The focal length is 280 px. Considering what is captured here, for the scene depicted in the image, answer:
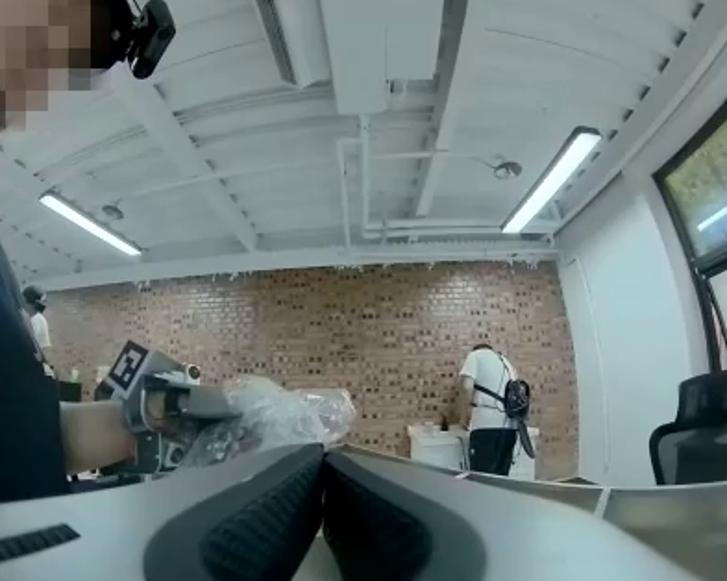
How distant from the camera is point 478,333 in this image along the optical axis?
8.778 ft

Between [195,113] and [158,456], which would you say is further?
[195,113]

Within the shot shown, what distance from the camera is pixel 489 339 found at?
2.656m

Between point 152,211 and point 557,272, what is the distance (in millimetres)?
4423

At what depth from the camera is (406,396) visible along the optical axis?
2.493 meters

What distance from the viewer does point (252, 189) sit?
235.4 centimetres

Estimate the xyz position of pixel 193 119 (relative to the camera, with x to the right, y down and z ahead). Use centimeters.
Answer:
(-113.3, -121.3, 156.8)

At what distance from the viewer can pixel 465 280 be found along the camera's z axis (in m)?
2.861

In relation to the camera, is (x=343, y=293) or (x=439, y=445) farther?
(x=343, y=293)

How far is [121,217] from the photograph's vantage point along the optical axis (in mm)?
1873

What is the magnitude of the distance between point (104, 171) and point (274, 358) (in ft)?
7.878

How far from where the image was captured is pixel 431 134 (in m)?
1.850

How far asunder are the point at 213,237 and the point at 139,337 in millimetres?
1520

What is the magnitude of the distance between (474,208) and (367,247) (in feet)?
3.816

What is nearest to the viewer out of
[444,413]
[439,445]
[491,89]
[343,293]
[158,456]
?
[158,456]

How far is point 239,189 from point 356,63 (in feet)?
5.301

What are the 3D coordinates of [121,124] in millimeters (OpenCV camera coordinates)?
(-1705, -1259, 1439)

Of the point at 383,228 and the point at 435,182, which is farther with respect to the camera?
the point at 383,228

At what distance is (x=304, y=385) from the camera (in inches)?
100.01

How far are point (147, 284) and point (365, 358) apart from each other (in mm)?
2843

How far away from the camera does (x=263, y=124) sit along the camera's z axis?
173.0 centimetres

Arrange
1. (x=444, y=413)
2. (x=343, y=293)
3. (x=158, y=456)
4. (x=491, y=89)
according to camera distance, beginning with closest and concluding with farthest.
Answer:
1. (x=158, y=456)
2. (x=491, y=89)
3. (x=444, y=413)
4. (x=343, y=293)

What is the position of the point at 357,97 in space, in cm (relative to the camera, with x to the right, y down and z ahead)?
(-0.8, -102.0, 133.3)
